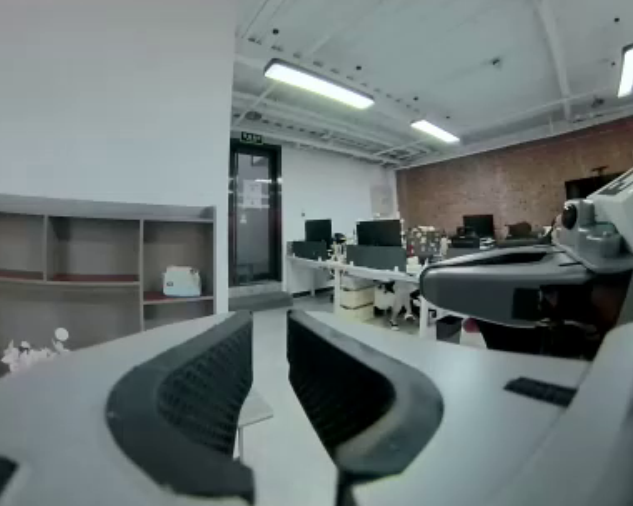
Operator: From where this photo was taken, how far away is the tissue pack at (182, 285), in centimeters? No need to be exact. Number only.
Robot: 80
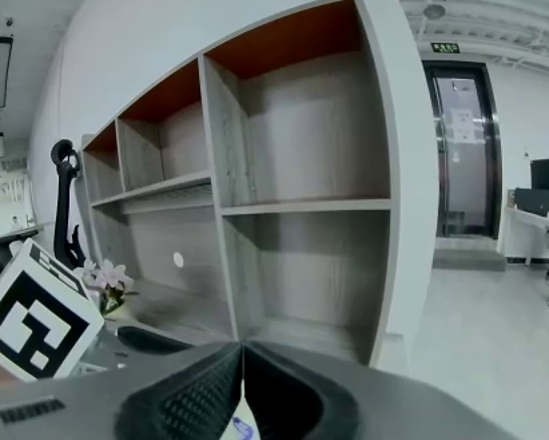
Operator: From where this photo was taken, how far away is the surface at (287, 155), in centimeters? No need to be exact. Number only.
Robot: 39
